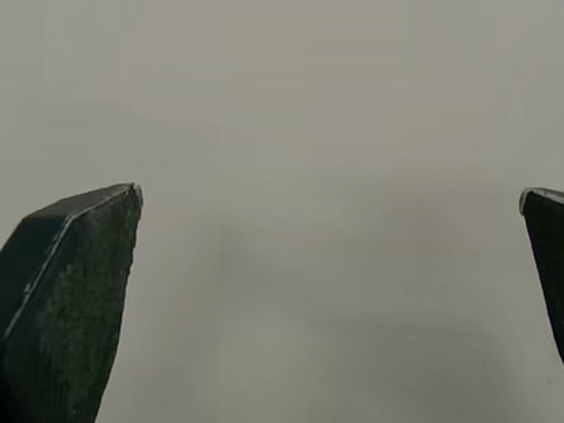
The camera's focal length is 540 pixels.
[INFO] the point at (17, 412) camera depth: 0.058 m
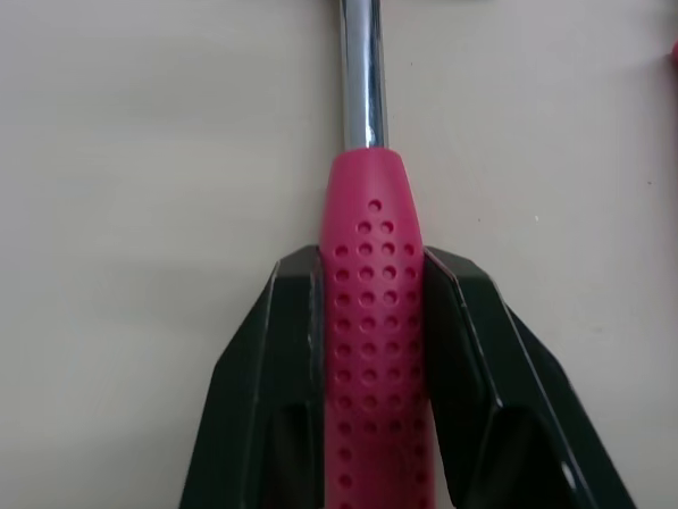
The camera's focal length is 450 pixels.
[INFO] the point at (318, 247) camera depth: 0.091 m
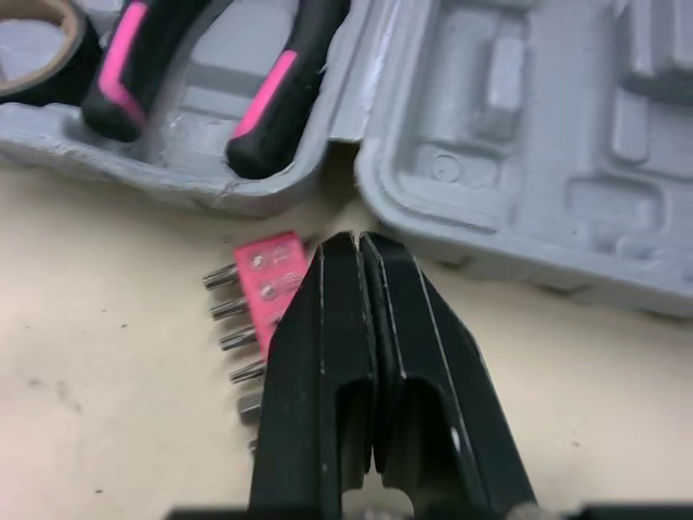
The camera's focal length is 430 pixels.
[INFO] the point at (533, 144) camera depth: 0.112 m
